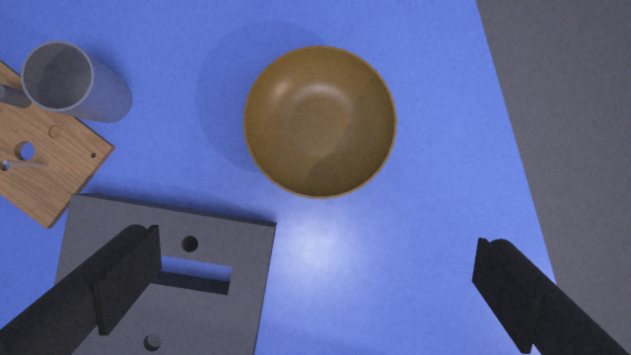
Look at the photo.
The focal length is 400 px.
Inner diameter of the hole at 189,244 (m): 0.018
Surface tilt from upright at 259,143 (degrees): 42
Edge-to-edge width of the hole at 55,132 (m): 0.016
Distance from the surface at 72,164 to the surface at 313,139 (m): 0.286
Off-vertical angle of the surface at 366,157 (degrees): 51
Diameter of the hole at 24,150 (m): 0.023
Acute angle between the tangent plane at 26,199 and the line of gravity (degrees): 90
